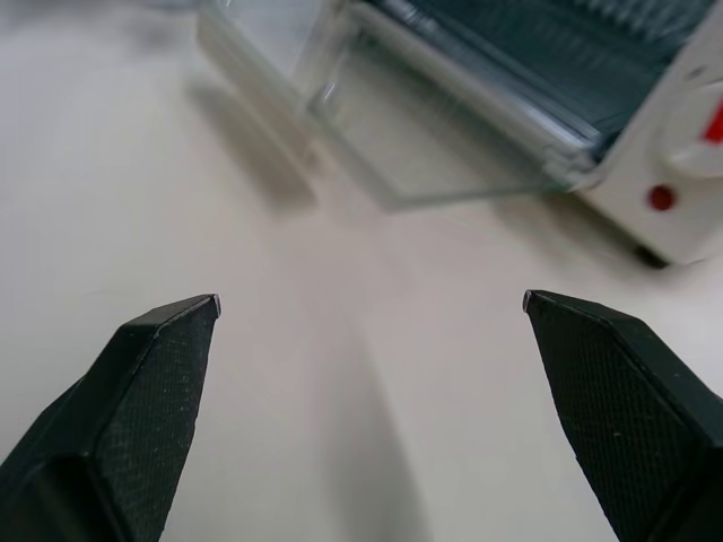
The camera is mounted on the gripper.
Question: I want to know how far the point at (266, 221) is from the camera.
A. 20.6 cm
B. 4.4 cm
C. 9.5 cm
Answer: A

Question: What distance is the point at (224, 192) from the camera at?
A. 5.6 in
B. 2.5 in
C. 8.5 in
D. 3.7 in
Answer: C

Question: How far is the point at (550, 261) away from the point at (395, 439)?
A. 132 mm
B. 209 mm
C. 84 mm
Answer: A

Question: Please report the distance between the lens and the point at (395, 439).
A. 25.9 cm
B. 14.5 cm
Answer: B

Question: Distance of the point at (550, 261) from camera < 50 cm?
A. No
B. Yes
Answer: B

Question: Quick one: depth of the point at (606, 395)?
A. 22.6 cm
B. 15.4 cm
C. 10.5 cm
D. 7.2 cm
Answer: D

